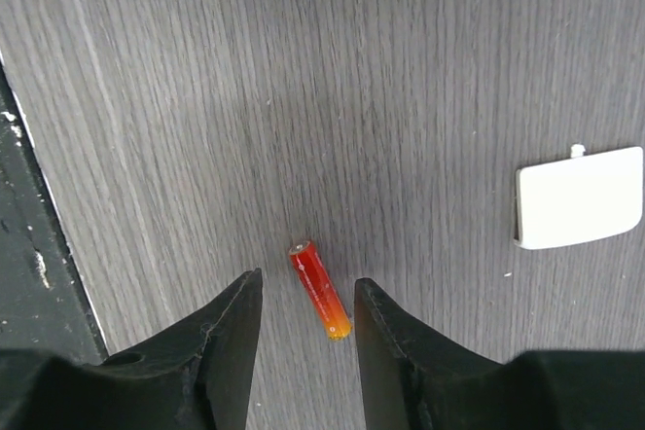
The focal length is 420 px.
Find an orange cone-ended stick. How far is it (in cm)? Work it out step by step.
Pixel: (304, 258)
Edge pixels: (298, 244), (342, 338)
Apparent span = sqrt((342 - 298)^2 + (338 - 244)^2) = 104 px
Physical span: about 4.3 cm
Distance = focal length * physical span / apparent span = 420 * 4.3 / 104 = 17.4 cm
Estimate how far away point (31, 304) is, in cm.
16.5
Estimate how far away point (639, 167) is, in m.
0.160
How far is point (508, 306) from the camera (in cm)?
18.5
